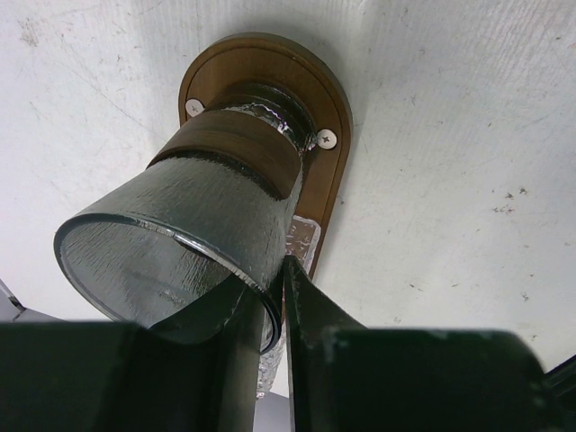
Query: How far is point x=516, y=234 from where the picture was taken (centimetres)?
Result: It's roughly 22.5 cm from the lens.
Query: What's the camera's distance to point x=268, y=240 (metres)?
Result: Somewhere near 0.118 m.
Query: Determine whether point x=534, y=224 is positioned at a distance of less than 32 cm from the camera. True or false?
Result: true
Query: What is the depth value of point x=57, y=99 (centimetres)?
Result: 26.3 cm or so.
